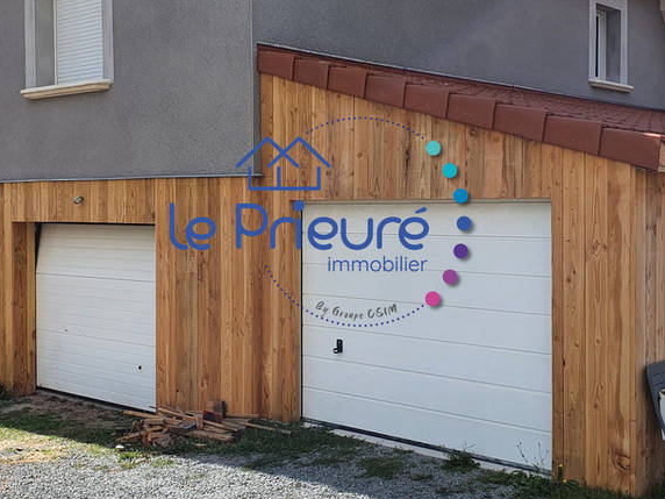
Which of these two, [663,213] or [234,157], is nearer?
[663,213]

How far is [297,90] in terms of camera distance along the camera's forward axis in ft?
26.6

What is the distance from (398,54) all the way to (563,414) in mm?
4664

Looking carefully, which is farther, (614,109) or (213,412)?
(614,109)

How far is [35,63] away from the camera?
1049 centimetres

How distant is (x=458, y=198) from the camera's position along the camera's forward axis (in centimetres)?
712

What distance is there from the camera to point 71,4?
34.2ft

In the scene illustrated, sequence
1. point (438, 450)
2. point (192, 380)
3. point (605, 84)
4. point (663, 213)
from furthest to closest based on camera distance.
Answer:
point (605, 84) > point (192, 380) > point (438, 450) > point (663, 213)

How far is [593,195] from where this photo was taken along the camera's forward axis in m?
6.33

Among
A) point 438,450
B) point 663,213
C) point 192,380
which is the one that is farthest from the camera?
point 192,380

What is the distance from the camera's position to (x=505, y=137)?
6.82 meters

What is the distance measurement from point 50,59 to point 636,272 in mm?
7639

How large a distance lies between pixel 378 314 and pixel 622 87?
713 cm

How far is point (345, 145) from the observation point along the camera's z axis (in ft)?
25.8

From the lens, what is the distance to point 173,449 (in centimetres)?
809

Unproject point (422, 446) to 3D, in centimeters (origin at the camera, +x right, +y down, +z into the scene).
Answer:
(79, 172, 774)

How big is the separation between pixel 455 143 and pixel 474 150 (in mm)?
206

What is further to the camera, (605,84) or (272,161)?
(605,84)

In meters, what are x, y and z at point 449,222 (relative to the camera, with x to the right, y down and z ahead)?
(1.00, -0.23, 7.44)

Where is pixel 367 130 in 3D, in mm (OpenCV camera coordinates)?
(315, -1054, 7698)

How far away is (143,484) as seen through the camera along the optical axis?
709cm

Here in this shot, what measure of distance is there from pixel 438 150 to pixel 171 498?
348 cm

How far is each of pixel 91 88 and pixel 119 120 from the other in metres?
0.59
